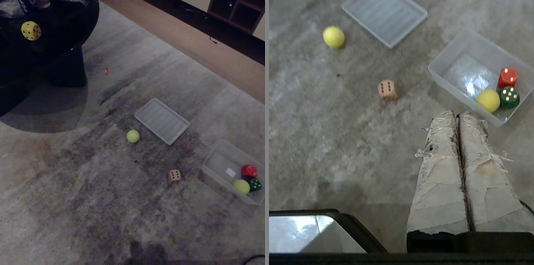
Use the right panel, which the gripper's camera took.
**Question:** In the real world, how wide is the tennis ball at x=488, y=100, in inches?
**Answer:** 2.5

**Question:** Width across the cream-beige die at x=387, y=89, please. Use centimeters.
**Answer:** 5.4

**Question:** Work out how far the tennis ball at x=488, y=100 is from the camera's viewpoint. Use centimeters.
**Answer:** 63.5

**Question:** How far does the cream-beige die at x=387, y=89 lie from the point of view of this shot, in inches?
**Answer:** 26.9

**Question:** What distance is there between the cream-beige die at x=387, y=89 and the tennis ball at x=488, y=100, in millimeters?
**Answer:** 287

